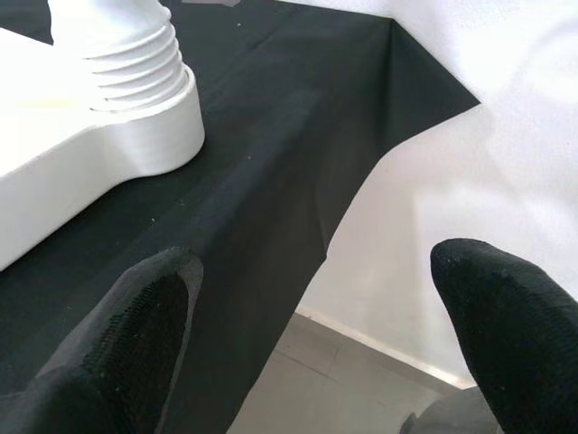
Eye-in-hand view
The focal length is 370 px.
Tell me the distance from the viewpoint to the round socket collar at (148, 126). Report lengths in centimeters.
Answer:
18.5
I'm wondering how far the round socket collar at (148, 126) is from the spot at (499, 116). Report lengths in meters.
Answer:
0.345
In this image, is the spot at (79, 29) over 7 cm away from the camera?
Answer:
Yes
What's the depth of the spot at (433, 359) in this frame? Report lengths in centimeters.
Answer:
77.3
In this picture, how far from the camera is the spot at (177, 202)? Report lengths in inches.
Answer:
7.5
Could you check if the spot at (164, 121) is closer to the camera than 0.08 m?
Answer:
No
